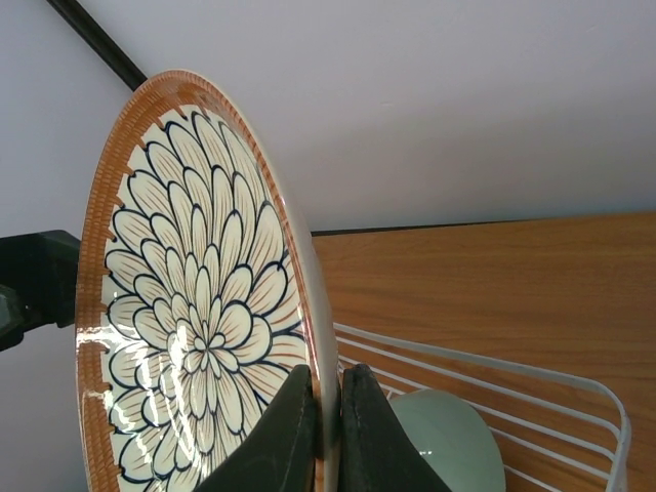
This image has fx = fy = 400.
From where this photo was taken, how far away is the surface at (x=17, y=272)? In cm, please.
Approx. 25.9 cm
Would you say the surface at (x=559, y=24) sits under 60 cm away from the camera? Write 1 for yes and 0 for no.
1
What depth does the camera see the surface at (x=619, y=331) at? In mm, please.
Approx. 325 mm
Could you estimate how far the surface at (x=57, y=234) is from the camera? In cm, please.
Approx. 27.1 cm
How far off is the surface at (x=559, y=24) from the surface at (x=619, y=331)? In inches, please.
Approx. 10.0 in
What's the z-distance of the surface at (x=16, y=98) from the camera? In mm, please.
Approx. 638 mm
